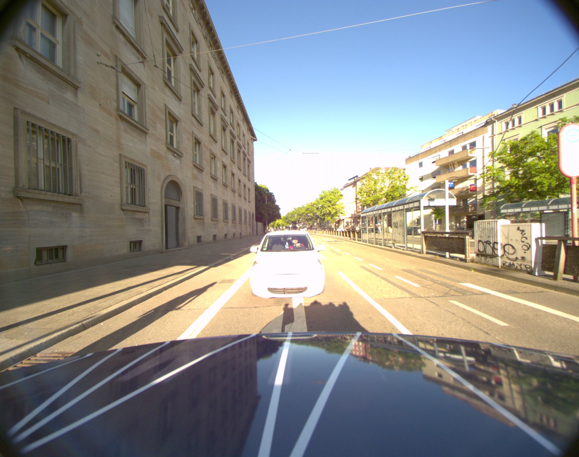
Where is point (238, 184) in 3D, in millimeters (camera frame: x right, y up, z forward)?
(-7347, 6536, 28620)

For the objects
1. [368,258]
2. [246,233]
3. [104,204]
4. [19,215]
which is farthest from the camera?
[246,233]

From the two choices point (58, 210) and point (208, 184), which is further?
point (208, 184)

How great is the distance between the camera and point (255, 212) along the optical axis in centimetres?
4186

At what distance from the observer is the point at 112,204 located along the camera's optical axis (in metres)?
8.47

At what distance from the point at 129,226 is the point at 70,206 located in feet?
8.84

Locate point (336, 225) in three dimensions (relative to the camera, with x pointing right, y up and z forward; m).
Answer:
(17.26, 1.88, 76.00)

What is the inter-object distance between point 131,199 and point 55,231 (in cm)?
329

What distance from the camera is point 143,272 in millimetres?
7516

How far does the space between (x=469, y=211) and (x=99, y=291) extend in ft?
131

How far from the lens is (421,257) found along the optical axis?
30.5 feet

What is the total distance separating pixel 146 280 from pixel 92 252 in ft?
10.3

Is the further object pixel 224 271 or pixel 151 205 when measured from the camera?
pixel 151 205

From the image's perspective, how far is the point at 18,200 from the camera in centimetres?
549

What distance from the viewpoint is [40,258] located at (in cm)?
617

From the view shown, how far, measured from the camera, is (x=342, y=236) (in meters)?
24.9

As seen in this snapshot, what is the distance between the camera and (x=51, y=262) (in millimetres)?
6340

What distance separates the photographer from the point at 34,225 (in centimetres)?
590

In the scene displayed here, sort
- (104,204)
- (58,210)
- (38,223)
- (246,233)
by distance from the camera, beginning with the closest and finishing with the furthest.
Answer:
1. (38,223)
2. (58,210)
3. (104,204)
4. (246,233)

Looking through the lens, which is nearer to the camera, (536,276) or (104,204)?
(536,276)

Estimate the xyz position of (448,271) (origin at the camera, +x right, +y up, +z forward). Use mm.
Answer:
(5416, -1389, 6956)

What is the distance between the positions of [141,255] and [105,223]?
2421 mm

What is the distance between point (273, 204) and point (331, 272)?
55.3 metres
